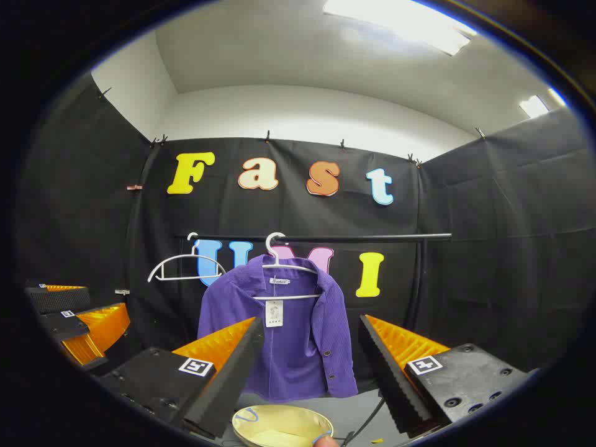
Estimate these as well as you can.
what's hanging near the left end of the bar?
an empty white hanger
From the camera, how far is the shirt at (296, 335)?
49.5 cm
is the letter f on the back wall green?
no, it's yellow
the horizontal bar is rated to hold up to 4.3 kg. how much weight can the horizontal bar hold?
up to 4.3 kg
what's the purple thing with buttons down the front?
it's a long-sleeved, collared shirt or light jacket.
